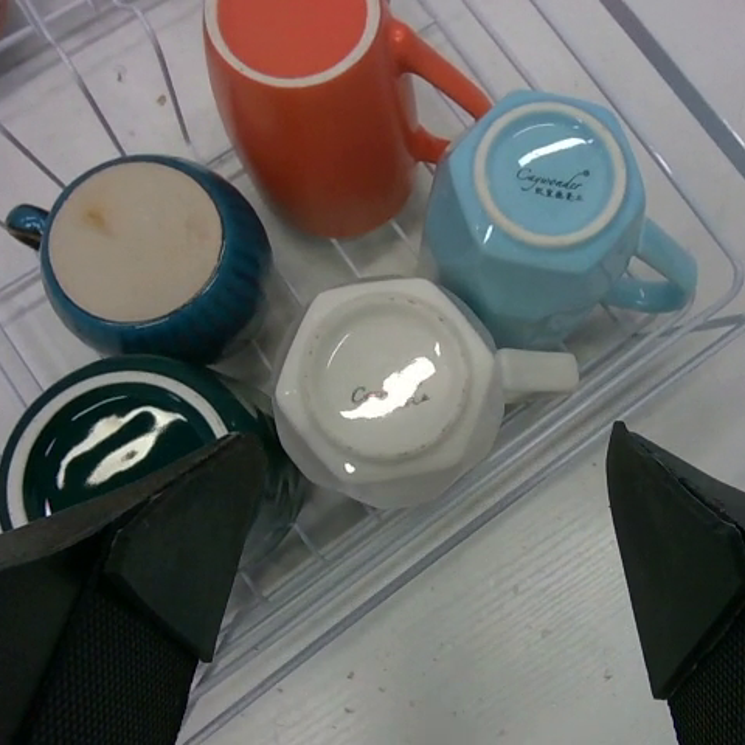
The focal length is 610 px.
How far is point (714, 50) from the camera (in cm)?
34.1
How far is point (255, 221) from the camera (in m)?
0.239
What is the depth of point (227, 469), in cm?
13.0
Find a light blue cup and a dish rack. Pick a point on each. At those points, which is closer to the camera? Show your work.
Light blue cup: pixel (534, 232), depth ≈ 17.9 cm
Dish rack: pixel (89, 81), depth ≈ 32.2 cm
Depths: 17.9 < 32.2
Closer to the camera: light blue cup
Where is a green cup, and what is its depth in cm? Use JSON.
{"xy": [128, 415], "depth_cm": 18.9}
